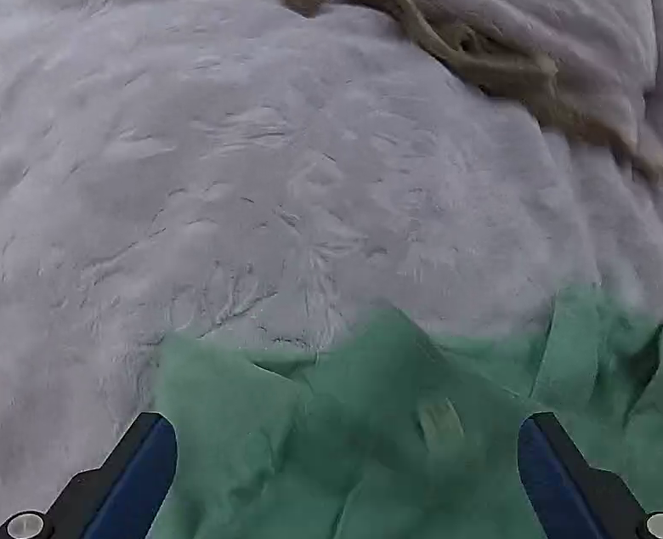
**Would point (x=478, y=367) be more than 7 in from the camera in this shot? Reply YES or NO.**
YES

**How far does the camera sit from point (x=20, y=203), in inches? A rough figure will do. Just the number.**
10

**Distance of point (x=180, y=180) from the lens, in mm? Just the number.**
288

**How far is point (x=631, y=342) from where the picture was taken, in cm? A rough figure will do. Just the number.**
34

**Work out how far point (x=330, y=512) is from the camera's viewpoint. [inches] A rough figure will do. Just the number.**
8

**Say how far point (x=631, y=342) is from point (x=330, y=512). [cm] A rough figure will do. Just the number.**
27

